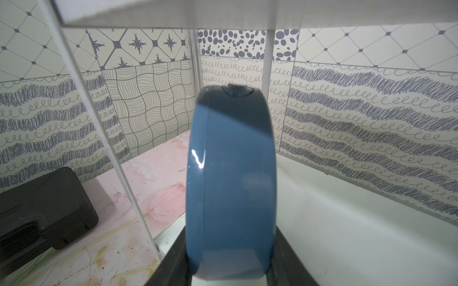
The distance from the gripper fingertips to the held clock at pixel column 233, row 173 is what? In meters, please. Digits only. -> 0.048
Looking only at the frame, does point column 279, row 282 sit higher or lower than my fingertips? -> lower
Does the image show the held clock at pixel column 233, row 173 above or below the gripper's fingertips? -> above
